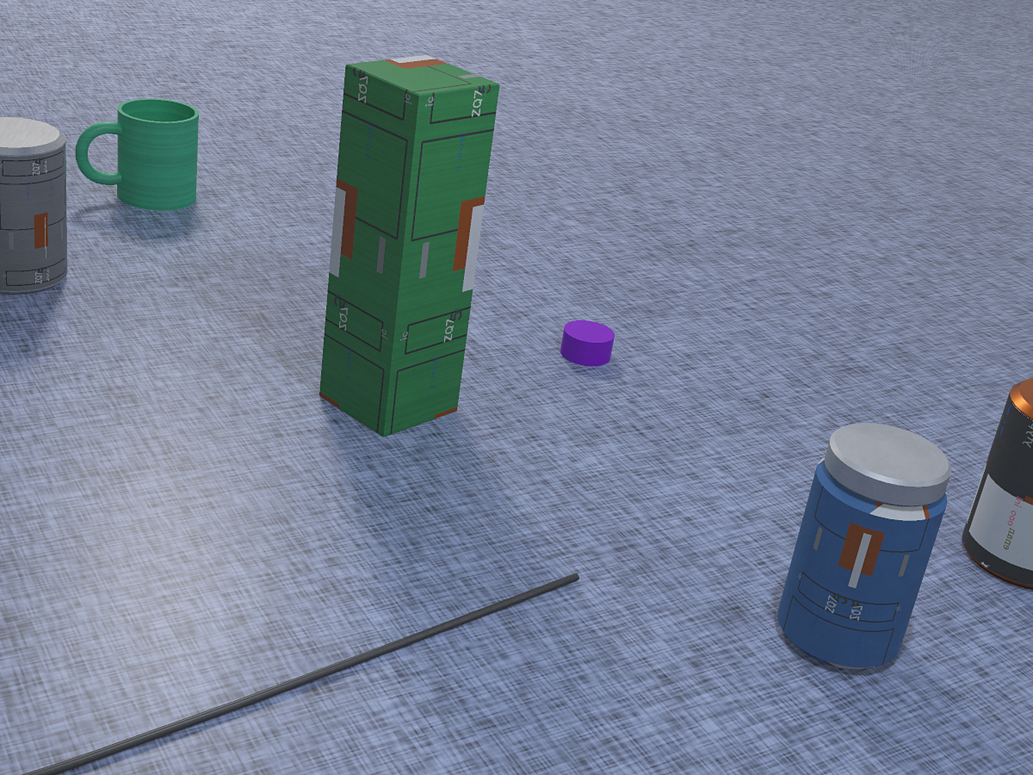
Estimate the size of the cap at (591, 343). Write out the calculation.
True size ≈ 3.7 cm
Edges: (562, 339), (612, 347)
Size in pixels = √((612 - 562)² + (347 - 339)²) = 51 px
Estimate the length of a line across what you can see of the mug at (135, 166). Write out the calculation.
True size ≈ 9.5 cm
Edges: (134, 206), (138, 99)
Size in pixels = √((138 - 134)² + (206 - 99)²) = 107 px
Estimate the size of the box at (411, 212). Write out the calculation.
True size ≈ 23.6 cm
Edges: (393, 433), (424, 55)
Size in pixels = √((424 - 393)² + (433 - 55)²) = 379 px
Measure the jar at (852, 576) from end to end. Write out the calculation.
True size ≈ 12.8 cm
Edges: (824, 662), (900, 429)
Size in pixels = √((900 - 824)² + (662 - 429)²) = 245 px
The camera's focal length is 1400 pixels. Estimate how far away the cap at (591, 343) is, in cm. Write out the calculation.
Distance from the camera = focal length · true size / size in pixels = 1400 · 3.7 / 51 = 101.6 cm
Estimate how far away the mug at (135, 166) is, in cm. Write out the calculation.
Distance from the camera = focal length · true size / size in pixels = 1400 · 9.5 / 107 = 124.3 cm
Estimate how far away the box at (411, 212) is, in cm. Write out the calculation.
Distance from the camera = focal length · true size / size in pixels = 1400 · 23.6 / 379 = 87.2 cm
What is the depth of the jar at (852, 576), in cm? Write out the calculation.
Distance from the camera = focal length · true size / size in pixels = 1400 · 12.8 / 245 = 73.1 cm
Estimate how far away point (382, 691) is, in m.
0.676
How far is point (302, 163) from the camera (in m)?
1.335
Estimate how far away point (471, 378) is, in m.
0.983
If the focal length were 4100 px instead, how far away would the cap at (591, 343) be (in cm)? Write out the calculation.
Distance from the camera = focal length · true size / size in pixels = 4100 · 3.7 / 51 = 297.5 cm
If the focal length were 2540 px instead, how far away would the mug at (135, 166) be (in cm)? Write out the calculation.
Distance from the camera = focal length · true size / size in pixels = 2540 · 9.5 / 107 = 225.5 cm
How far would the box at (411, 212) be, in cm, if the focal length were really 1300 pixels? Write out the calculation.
Distance from the camera = focal length · true size / size in pixels = 1300 · 23.6 / 379 = 80.9 cm
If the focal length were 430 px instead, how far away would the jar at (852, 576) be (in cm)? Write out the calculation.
Distance from the camera = focal length · true size / size in pixels = 430 · 12.8 / 245 = 22.5 cm
